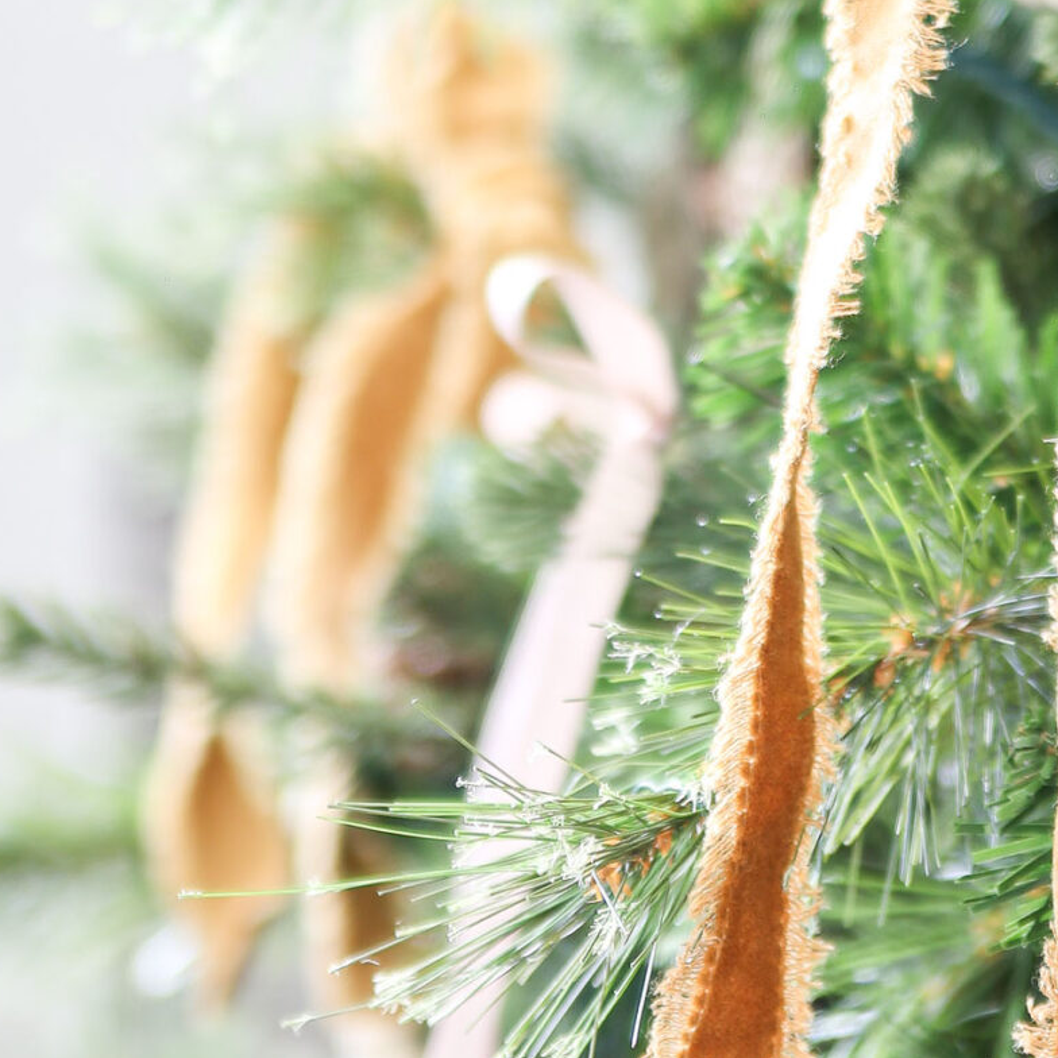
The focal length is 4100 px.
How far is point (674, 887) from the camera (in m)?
0.825
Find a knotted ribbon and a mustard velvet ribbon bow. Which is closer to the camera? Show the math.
Knotted ribbon: at (502, 763), depth ~ 108.0 cm
Mustard velvet ribbon bow: at (336, 486), depth ~ 126.5 cm
Comparison: 108.0 < 126.5
Closer: knotted ribbon
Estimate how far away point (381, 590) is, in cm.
128.9
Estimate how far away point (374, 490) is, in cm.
127.1
